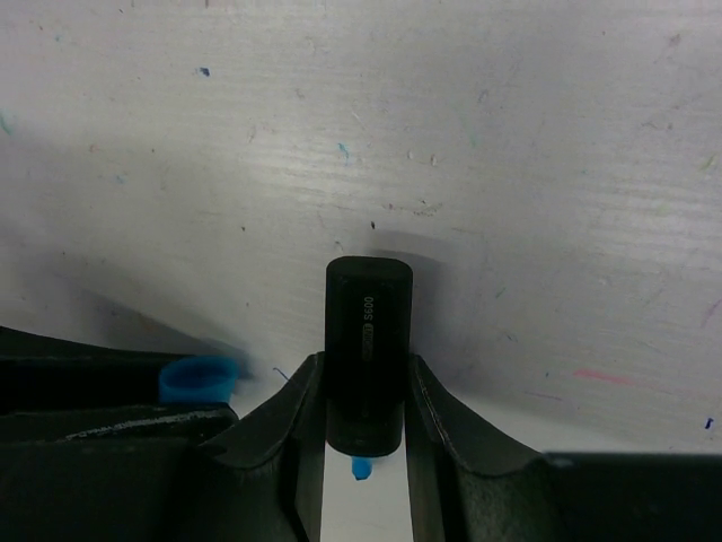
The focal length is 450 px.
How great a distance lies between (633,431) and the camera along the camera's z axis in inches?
5.37

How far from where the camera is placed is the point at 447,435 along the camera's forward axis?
8.5 centimetres

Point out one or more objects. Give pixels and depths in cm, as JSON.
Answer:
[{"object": "table", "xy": [509, 136], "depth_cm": 11.0}]

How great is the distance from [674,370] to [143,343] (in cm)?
19.8

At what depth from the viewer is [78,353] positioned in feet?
0.50

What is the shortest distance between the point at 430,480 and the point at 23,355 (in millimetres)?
139

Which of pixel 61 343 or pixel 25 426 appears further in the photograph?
pixel 61 343

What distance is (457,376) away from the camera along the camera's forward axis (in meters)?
0.15

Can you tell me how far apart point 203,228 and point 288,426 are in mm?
90

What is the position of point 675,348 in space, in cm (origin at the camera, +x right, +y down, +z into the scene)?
(8.4, 1.9, 12.1)

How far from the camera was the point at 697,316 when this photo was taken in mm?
115

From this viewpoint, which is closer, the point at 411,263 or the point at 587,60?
the point at 587,60

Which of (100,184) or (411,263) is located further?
(100,184)

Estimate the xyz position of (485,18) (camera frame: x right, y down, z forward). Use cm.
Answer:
(2.7, -5.9, 10.1)

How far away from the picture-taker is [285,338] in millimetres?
165

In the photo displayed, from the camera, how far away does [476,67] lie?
0.11m

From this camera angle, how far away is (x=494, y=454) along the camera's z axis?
0.08 meters

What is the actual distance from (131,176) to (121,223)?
0.02 metres
